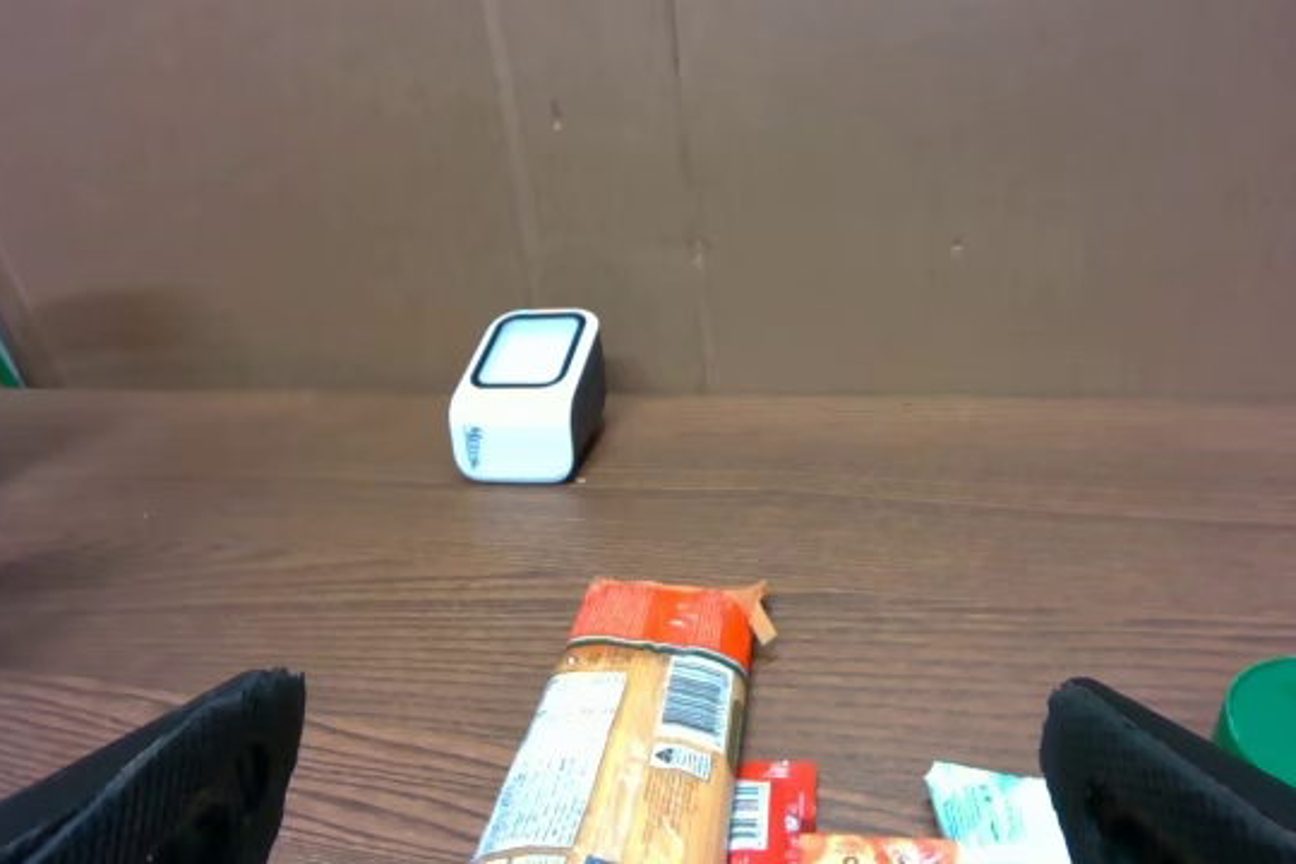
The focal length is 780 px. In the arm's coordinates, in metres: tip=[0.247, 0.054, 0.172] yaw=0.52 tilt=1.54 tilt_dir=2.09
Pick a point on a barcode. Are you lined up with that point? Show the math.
Barcode: at (694, 697)
Spot straight below the gripper: below the image
Gap right in the image ≈ -0.008 m
Gap up in the image ≈ 0.161 m
Image right, in the arm's axes = (cos(yaw), sin(yaw)) = (cos(0.52), sin(0.52)) = (0.868, 0.497)
Image up, in the arm's axes = (-sin(yaw), cos(yaw)) = (-0.497, 0.868)
Move = gap right · image right + gap up · image up = -0.008 · (0.868, 0.497) + 0.161 · (-0.497, 0.868) = (-0.087, 0.136) m
Target = tip + move = (0.247, 0.054) + (-0.087, 0.136) = (0.160, 0.190) m
Distance to move = √((-0.087)² + 0.136²) = 0.161 m
Lined up (within 0.02 m)? 0.161 ≥ 0.02, so no
